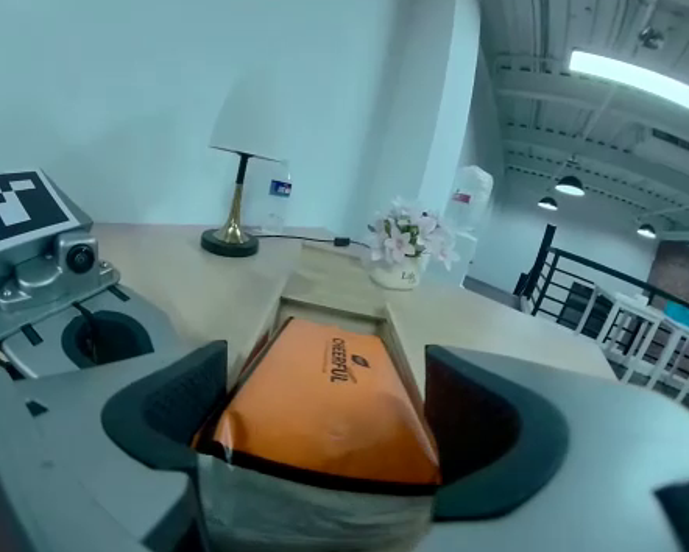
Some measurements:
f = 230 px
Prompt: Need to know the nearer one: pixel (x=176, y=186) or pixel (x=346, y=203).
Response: pixel (x=176, y=186)

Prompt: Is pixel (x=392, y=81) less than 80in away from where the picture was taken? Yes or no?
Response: yes

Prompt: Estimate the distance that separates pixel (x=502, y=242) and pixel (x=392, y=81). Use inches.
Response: 174.1in

